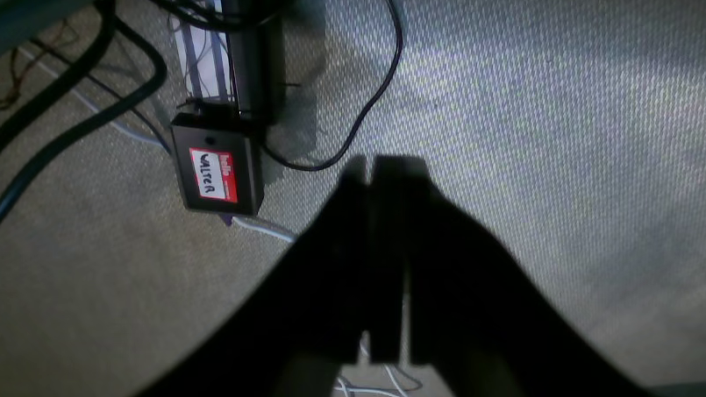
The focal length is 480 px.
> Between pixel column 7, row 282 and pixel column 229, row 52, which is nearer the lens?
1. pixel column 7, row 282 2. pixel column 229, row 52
2. pixel column 229, row 52
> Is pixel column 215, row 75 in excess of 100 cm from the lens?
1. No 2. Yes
1. No
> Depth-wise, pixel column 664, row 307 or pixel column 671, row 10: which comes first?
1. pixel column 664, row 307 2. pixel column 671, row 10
2. pixel column 671, row 10
